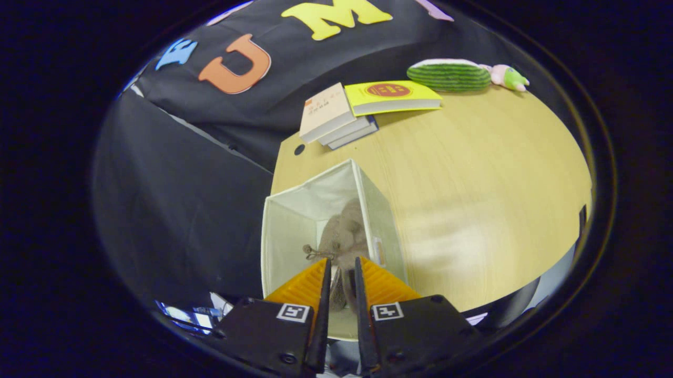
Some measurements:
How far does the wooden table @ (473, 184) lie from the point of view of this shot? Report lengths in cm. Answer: ~28.2cm
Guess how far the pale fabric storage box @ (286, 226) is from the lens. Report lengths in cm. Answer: ~33.0cm
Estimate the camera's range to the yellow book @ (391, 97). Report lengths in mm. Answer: ~391mm
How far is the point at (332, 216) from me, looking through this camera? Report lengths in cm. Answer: ~38.2cm
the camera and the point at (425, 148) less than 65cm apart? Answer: yes
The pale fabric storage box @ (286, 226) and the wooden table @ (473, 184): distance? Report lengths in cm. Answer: ~39.7cm
